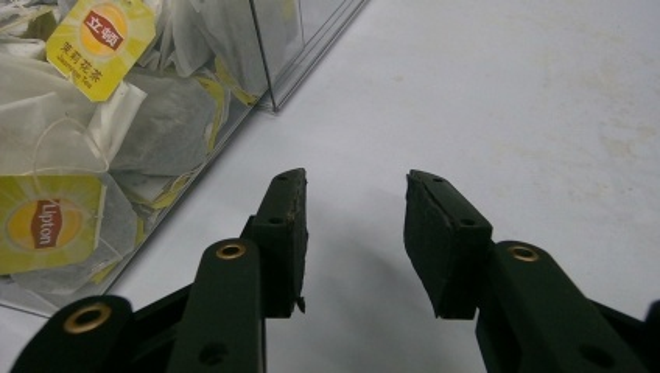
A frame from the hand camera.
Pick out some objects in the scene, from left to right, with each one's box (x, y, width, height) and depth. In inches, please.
- yellow Lipton tea bag: [0, 176, 106, 99]; 3.6 in
- clear plastic box: [0, 0, 366, 315]; 5.8 in
- yellow Lipton tea bag: [47, 0, 109, 101]; 4.0 in

